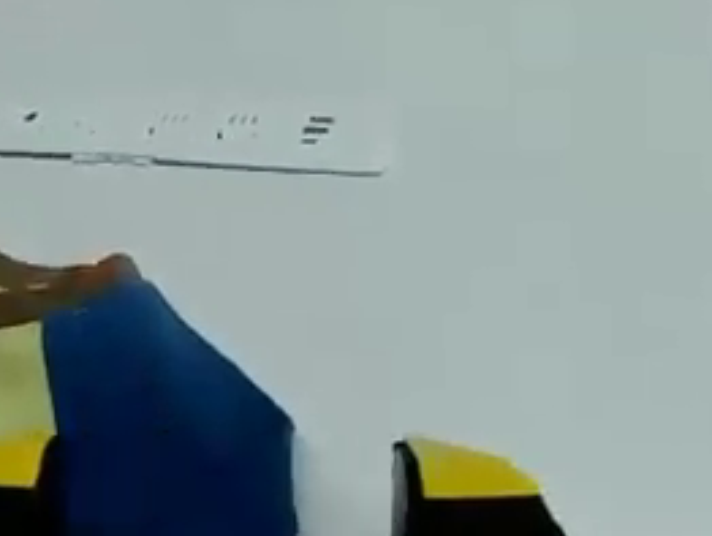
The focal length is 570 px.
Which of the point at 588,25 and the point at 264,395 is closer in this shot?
the point at 264,395

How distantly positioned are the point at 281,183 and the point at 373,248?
60mm

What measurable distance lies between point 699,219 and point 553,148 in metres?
0.077

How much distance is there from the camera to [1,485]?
77 mm

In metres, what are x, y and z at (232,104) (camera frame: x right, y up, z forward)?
(-0.068, 0.091, 0.304)

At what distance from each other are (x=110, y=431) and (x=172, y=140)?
7.07 inches

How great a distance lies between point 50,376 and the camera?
6.31 inches

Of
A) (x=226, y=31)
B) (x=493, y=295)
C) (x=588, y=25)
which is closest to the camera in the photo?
(x=493, y=295)

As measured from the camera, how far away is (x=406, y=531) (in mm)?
89

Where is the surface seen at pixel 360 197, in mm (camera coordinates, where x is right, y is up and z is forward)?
(2, 29, 238)

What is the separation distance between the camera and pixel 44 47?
0.425m

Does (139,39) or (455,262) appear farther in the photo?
(139,39)

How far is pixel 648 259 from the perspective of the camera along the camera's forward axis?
19.7 centimetres

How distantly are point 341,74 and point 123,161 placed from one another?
13.5 cm

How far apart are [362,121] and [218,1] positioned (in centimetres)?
26.2

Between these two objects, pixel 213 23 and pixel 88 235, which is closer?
pixel 88 235

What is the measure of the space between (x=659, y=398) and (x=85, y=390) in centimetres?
17.5

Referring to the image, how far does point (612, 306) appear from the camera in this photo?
0.185m

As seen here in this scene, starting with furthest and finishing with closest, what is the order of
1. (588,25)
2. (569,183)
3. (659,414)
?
(588,25) → (569,183) → (659,414)

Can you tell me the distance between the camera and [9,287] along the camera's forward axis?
0.200 metres

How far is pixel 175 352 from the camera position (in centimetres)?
17.4

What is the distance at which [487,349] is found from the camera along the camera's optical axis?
0.179 metres

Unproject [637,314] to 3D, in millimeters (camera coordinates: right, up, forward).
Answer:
(98, -19, 181)
